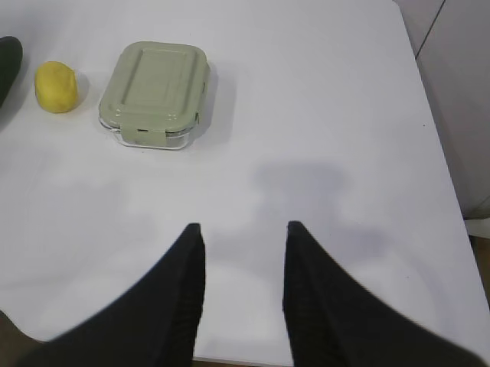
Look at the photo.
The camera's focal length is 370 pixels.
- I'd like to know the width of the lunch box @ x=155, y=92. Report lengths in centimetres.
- roughly 10.7 centimetres
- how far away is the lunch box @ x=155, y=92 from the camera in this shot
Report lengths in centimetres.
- About 41.2 centimetres.
